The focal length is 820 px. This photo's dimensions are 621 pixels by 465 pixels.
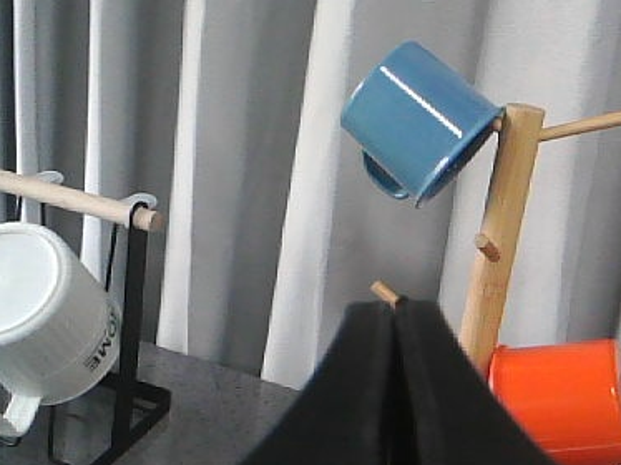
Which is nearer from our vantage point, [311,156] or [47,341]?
[47,341]

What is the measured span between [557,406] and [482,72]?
0.241 metres

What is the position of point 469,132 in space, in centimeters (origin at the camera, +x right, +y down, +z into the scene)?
(8.2, -5.2, 41.4)

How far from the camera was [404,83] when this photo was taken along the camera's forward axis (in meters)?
0.436

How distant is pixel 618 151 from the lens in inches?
21.41

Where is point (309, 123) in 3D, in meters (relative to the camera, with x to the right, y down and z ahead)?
(-0.001, -0.081, 0.610)

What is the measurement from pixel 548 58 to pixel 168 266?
368 mm

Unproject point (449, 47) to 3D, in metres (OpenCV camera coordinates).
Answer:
(0.100, -0.135, 0.581)

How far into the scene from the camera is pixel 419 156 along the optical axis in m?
0.425

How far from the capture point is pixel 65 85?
29.45 inches

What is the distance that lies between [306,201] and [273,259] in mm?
90

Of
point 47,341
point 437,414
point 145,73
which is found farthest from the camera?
point 145,73

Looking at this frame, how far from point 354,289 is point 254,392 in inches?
4.62

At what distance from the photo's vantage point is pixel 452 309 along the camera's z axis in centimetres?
61.2

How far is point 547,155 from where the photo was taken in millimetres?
532

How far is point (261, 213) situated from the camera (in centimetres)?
69.5

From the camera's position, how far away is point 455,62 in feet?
1.904

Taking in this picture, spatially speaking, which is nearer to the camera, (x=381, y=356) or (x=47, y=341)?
(x=381, y=356)

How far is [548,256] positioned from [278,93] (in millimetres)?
254

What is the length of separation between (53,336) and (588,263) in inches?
13.90

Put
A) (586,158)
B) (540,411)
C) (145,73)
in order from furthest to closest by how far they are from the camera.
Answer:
(145,73) → (586,158) → (540,411)

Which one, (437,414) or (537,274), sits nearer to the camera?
(437,414)

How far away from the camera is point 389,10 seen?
0.573m
